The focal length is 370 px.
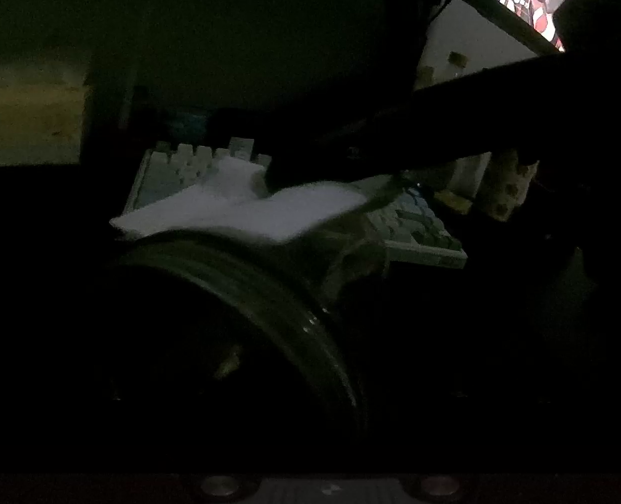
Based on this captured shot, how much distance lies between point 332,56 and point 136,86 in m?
0.270

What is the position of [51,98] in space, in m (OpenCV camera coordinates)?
(-0.233, -0.142, 0.261)

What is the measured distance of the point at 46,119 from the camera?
10.53 inches

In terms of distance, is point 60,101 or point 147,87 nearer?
point 60,101

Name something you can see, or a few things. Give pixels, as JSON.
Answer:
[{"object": "clear glass jar", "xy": [254, 291]}, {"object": "tissue", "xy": [244, 208]}]

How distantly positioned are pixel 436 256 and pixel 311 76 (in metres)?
0.330

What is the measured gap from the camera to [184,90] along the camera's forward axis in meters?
0.447

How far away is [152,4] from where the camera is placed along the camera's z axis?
36.5 cm

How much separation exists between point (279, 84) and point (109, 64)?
0.766ft

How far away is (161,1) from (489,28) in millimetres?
533

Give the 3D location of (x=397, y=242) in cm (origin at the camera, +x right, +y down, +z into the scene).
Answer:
(7.2, -0.8, 30.6)

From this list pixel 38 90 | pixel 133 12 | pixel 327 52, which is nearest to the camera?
pixel 38 90

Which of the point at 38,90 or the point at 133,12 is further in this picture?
the point at 133,12

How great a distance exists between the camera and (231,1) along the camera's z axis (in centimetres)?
40.1

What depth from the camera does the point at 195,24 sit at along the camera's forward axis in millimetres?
402

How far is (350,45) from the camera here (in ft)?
1.594

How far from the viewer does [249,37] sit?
0.437 metres

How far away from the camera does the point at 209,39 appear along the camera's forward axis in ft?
1.378
